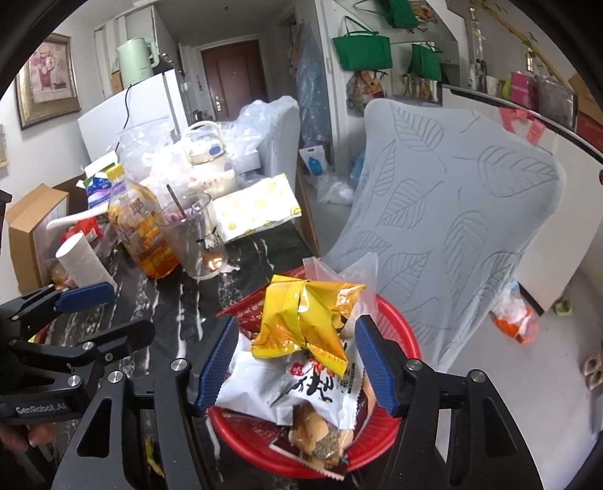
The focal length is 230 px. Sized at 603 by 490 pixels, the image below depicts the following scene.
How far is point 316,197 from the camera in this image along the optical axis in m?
1.901

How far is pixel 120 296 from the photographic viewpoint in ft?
1.083

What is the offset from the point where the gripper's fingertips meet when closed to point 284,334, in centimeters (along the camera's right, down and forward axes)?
(-0.9, 1.2, 1.0)

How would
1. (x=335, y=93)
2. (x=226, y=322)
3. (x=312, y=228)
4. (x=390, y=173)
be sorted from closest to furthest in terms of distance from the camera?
1. (x=226, y=322)
2. (x=390, y=173)
3. (x=312, y=228)
4. (x=335, y=93)

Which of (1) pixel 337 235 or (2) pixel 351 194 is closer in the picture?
(1) pixel 337 235

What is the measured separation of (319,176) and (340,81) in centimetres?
85.1

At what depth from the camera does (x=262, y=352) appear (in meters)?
0.147

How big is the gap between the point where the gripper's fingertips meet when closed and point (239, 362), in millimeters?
63

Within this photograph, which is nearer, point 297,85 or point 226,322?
point 226,322

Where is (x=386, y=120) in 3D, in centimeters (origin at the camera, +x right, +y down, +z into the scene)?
(19.2, -29.4, 40.9)

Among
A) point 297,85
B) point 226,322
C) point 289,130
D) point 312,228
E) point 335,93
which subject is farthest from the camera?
point 297,85

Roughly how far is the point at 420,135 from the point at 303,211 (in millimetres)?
757

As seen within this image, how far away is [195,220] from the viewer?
0.877 ft

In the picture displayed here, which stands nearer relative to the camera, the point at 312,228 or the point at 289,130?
the point at 289,130

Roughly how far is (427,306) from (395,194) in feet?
0.757

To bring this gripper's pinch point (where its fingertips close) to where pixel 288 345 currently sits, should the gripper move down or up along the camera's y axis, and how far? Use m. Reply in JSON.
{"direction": "down", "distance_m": 0.020}

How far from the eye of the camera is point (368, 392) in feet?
0.421

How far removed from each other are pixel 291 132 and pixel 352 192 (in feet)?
4.164

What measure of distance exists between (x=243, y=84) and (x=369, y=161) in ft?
11.821

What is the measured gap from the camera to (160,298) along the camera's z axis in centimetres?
31.6

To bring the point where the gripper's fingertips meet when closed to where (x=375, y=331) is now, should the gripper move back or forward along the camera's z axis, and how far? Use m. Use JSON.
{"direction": "back", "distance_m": 0.031}

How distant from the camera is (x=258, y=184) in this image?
0.406m

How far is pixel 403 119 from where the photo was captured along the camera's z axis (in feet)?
1.259

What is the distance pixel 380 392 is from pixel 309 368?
0.072 meters

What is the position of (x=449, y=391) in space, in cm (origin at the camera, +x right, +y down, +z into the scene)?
(5.6, 4.9, 6.0)

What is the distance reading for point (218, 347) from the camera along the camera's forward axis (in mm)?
87

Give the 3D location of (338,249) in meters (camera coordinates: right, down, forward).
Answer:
(0.108, -0.020, 0.599)
